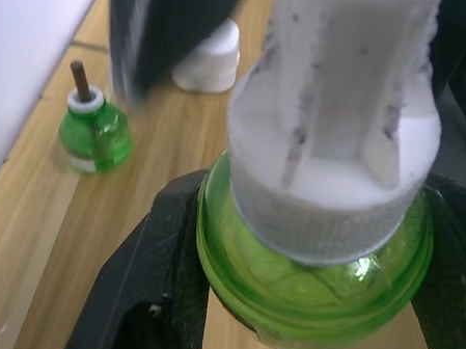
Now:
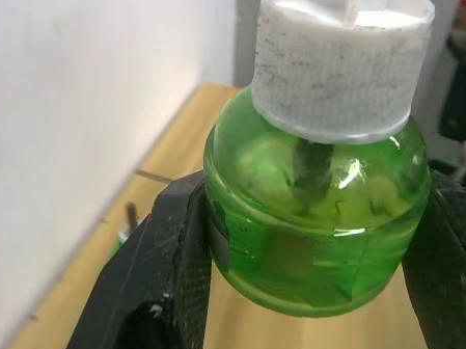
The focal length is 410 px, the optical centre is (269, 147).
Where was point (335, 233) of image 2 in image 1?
moved
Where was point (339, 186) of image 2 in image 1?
moved
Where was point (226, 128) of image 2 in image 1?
moved
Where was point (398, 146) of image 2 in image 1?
moved
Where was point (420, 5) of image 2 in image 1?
moved
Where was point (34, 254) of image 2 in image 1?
out of view
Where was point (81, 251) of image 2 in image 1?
[23, 131]
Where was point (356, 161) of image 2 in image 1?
moved
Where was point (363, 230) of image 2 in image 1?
moved
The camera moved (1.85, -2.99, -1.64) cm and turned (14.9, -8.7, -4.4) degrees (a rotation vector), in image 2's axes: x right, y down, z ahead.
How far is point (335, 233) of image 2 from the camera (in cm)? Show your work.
Match in image 1: it moved, so can't triangulate
Estimated depth ≈ 6.3 cm
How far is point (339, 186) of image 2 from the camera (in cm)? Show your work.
Match in image 1: it moved, so can't triangulate
Estimated depth ≈ 6.2 cm
